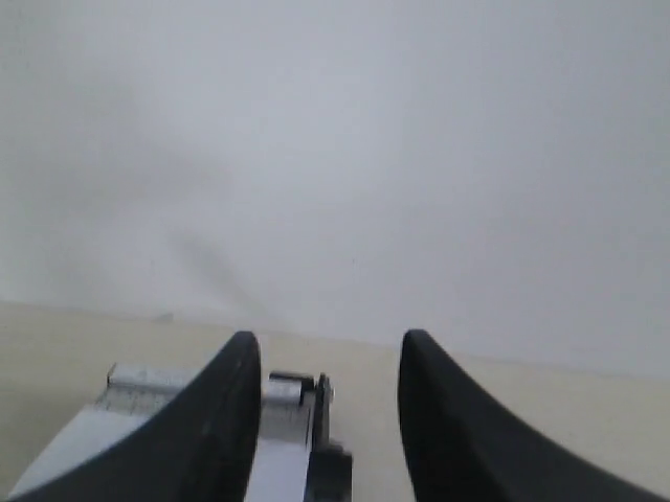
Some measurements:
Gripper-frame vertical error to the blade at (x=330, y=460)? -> 105 millimeters down
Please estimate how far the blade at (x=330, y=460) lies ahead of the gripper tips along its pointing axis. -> about 78 millimeters
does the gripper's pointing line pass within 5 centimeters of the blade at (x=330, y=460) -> no
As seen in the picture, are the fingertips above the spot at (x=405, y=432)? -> yes
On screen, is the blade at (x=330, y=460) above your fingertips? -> no
